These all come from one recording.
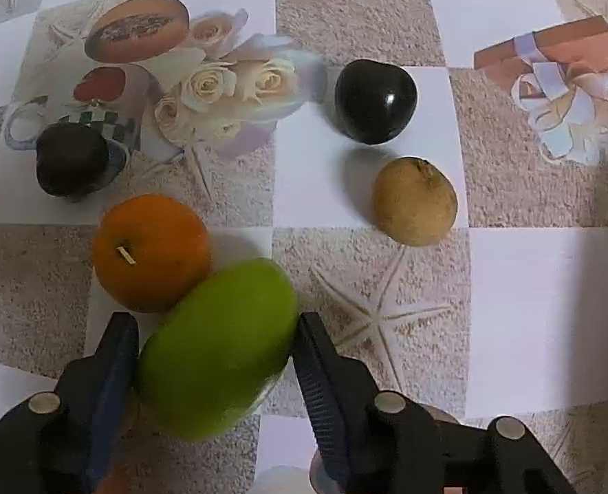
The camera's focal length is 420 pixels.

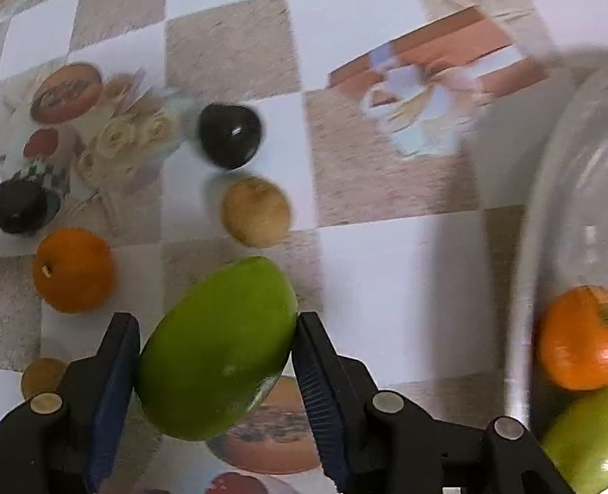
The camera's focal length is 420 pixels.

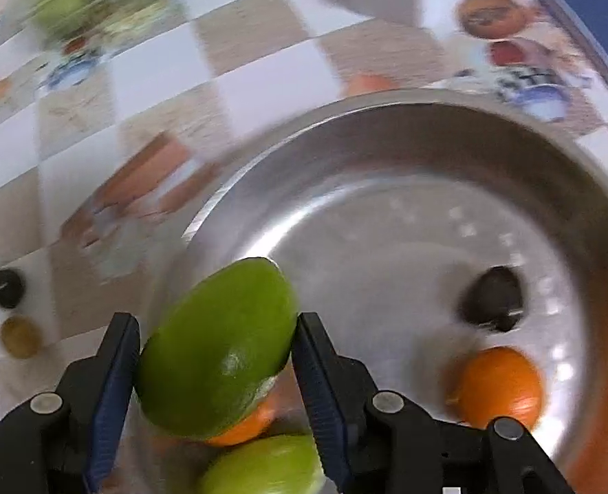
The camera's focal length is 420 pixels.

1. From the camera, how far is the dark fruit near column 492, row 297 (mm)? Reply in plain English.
I'd estimate 160 millimetres.
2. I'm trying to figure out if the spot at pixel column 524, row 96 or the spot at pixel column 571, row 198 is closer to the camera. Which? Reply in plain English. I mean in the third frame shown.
It's the spot at pixel column 571, row 198.
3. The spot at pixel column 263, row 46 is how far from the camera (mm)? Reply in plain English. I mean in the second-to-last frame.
Looks like 183 millimetres.
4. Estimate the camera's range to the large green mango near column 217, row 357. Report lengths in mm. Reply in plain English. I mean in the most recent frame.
It's roughly 100 millimetres from the lens.
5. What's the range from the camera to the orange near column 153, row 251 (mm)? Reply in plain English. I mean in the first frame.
Estimated at 112 millimetres.
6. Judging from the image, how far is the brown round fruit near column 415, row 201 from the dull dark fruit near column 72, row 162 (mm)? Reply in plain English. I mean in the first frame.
Looks like 114 millimetres.
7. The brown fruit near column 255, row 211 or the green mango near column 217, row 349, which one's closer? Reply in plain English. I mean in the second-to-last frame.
Should be the green mango.
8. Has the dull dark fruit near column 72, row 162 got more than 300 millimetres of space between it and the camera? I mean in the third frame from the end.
no
